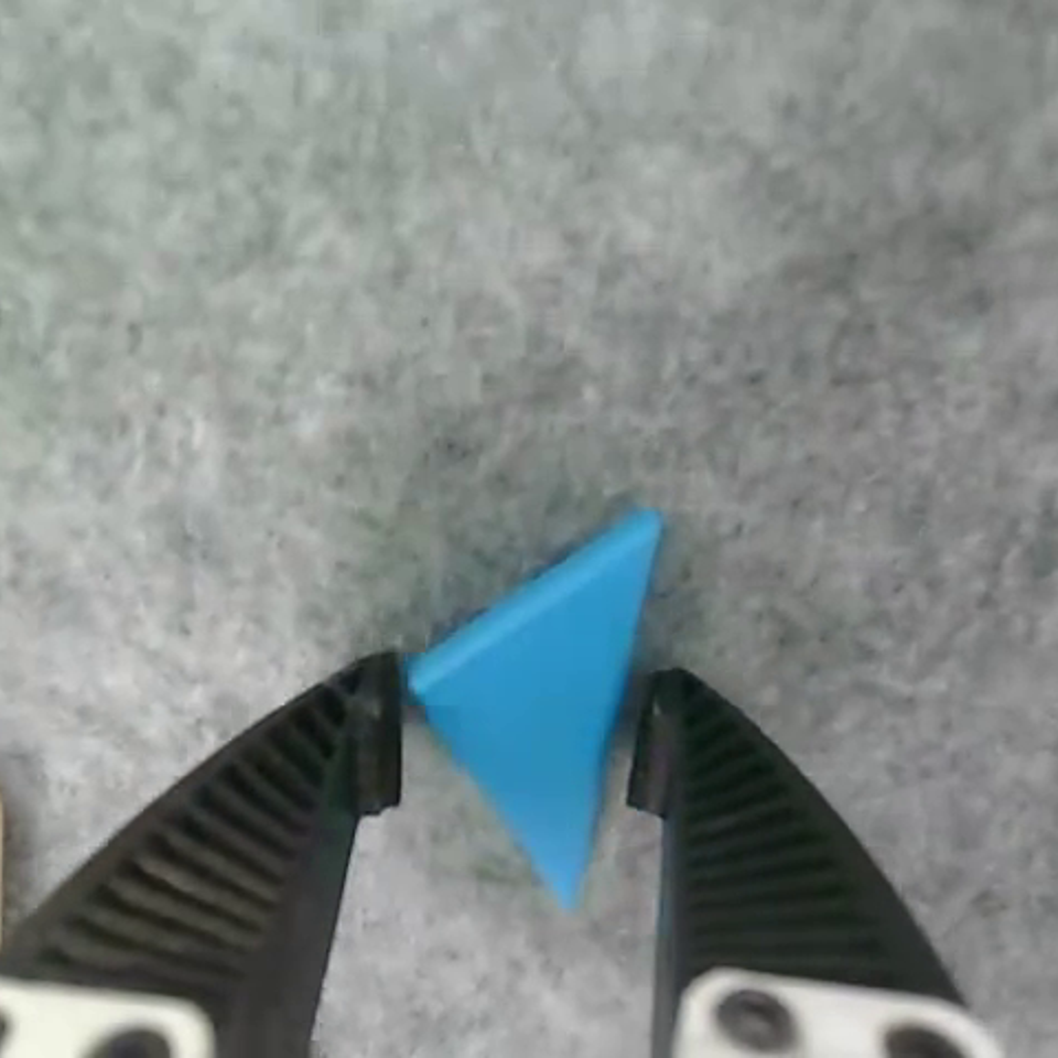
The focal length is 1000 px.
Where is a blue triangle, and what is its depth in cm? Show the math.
Pixel: (536, 662)
Endpoints: (406, 665), (619, 711)
Size in pixels = √((619 - 406)² + (711 - 665)²) = 218 px
Physical size ≈ 2.6 cm
Distance from the camera = focal length × physical size / size in pixels = 1000 × 2.6 / 218 = 11.9 cm
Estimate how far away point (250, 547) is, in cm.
11.9
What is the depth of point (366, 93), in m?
0.109
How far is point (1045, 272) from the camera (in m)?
0.114
